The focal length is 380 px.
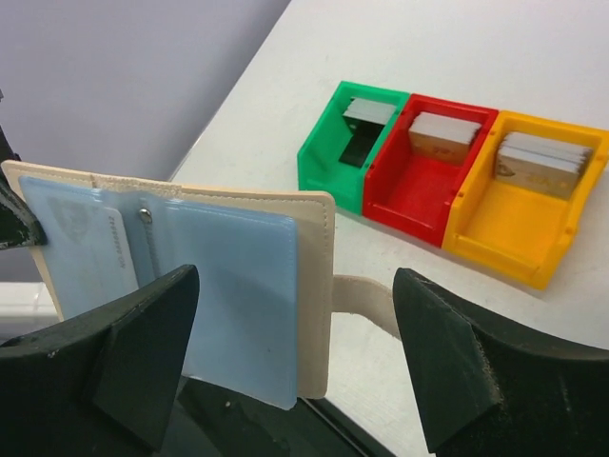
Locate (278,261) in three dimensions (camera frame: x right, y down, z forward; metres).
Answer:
(-0.009, 0.013, 0.141)

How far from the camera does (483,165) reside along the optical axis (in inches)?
17.44

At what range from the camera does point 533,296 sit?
1.433ft

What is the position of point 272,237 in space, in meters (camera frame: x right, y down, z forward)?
(-0.011, 0.004, 0.137)

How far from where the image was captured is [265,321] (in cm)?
15.6

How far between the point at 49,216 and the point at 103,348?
0.120 m

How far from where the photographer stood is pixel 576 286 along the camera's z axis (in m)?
0.422

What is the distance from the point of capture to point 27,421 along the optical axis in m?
0.059

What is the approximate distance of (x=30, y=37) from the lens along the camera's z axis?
0.564 meters

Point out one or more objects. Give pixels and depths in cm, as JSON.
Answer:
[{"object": "green bin", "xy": [328, 153], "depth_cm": 61.1}, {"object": "red bin", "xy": [419, 204], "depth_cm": 53.6}, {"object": "orange bin", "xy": [533, 251], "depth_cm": 45.1}, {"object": "pale card", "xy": [82, 239], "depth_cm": 16.3}]

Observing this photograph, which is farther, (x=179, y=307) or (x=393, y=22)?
(x=393, y=22)

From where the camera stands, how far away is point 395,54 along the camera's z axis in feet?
2.164

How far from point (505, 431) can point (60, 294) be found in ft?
0.671

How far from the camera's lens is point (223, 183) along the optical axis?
0.732m

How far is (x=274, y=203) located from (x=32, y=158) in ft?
2.256

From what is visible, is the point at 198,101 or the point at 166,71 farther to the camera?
the point at 198,101

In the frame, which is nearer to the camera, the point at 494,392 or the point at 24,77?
the point at 494,392

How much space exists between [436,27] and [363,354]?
1.824 ft
